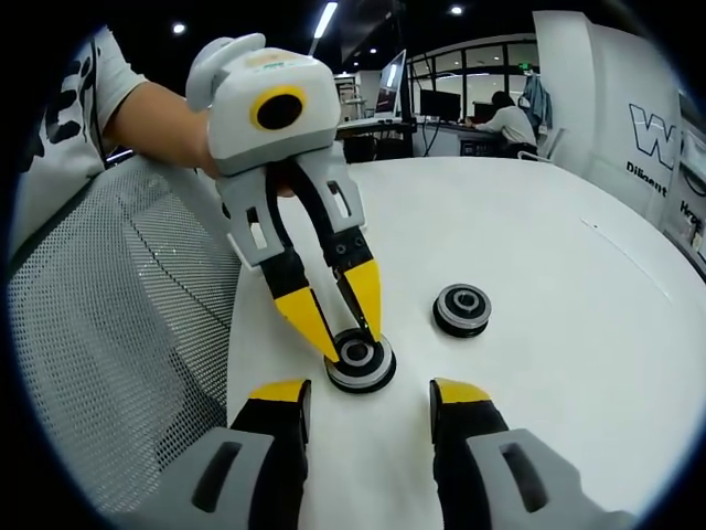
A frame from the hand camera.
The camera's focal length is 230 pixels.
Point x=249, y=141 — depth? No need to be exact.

10 cm.

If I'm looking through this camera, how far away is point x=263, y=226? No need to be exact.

12 cm.

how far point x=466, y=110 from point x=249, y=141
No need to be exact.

422 cm.

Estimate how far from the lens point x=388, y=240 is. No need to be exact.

26 cm.

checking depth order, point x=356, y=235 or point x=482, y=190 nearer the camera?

Point x=356, y=235.

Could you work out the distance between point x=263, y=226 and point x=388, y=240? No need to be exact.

16 cm.

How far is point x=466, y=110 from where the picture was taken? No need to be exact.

293 cm.

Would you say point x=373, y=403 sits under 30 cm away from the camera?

Yes.

